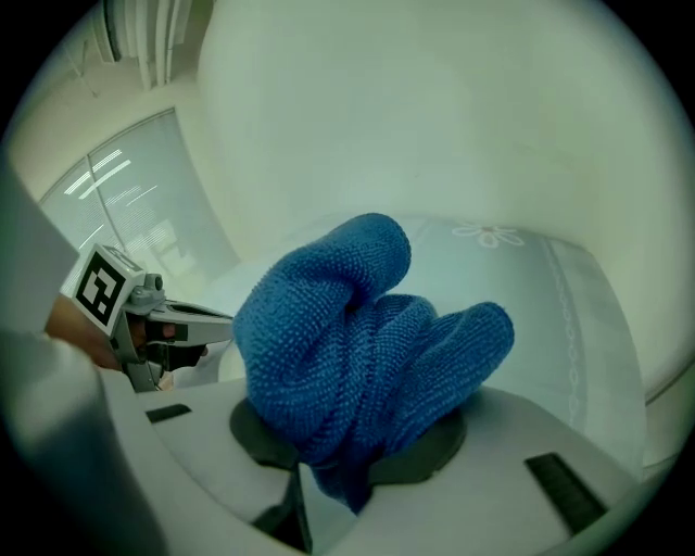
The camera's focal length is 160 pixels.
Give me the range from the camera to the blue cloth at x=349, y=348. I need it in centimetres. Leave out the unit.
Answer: 6.3
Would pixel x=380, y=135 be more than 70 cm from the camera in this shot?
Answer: no
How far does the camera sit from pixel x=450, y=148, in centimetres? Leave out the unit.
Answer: 27.5
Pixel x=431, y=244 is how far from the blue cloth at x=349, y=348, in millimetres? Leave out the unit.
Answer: 293
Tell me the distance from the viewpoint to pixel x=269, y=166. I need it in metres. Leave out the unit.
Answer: 0.689
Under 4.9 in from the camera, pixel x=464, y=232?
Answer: no
